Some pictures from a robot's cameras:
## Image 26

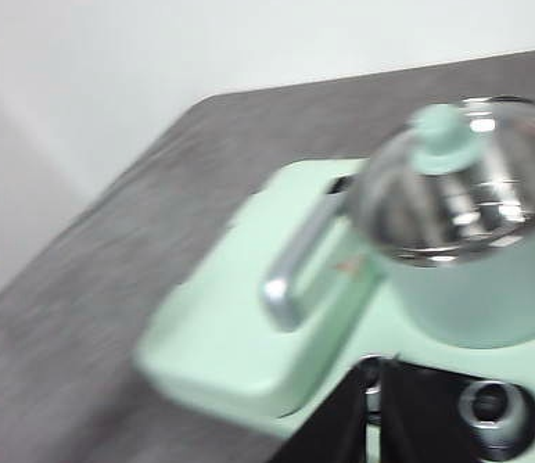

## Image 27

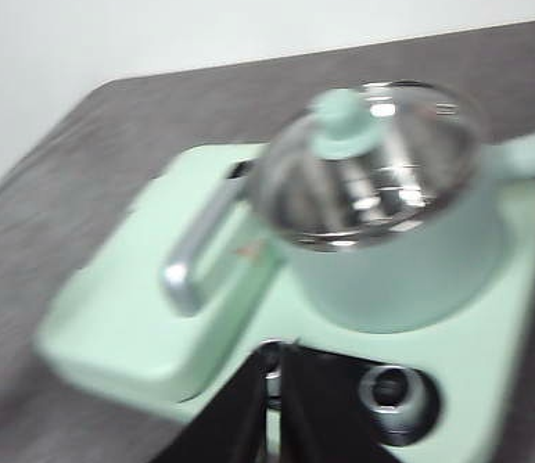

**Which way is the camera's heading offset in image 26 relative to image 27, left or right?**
left

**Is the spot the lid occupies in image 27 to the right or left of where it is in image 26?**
left

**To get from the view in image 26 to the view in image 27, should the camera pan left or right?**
right

